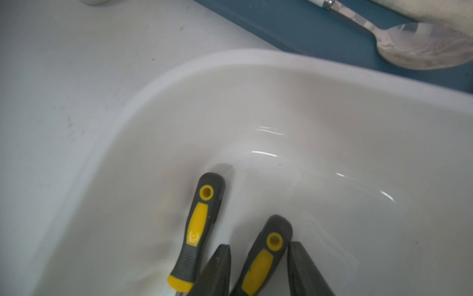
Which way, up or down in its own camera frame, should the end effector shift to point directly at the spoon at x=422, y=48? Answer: Up.
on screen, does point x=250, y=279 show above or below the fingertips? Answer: Below.
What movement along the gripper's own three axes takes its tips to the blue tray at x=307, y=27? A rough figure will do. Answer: Right: 41 millimeters; up: 112 millimeters; forward: 91 millimeters.
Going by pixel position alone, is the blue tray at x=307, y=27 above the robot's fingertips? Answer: Yes.
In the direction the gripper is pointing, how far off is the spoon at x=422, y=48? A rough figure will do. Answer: About 62 millimeters.
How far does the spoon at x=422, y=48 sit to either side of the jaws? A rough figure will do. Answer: Right: 107 millimeters.
